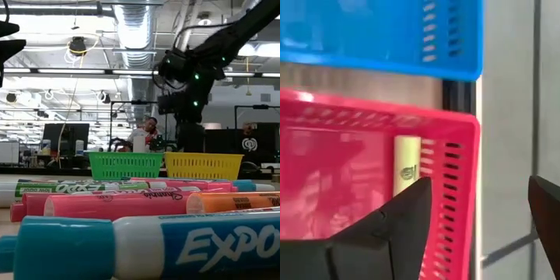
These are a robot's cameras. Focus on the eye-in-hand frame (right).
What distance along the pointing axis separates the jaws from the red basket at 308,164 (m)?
0.037 meters
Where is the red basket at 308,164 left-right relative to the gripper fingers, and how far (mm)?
97 millimeters left
